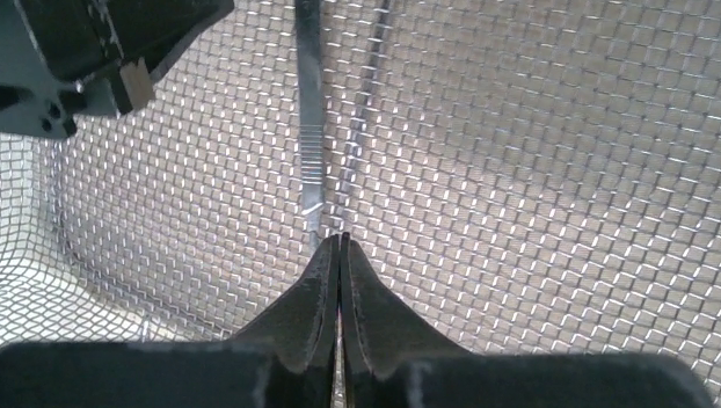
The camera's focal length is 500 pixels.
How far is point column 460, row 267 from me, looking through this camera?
approximately 194mm

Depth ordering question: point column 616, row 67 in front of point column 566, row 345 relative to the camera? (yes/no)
yes

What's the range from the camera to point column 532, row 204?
approximately 179mm

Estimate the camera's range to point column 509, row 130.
approximately 175mm

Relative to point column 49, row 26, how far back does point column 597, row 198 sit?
approximately 82mm

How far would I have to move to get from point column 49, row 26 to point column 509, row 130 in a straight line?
approximately 139mm

